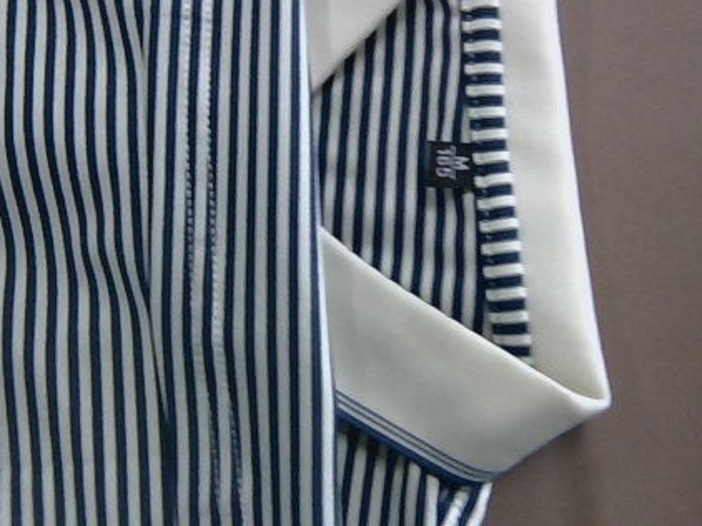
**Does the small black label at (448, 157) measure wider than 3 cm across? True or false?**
False.

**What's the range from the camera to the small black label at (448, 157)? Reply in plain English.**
Along the camera's viewing axis, the small black label at (448, 157) is 22.9 cm out.

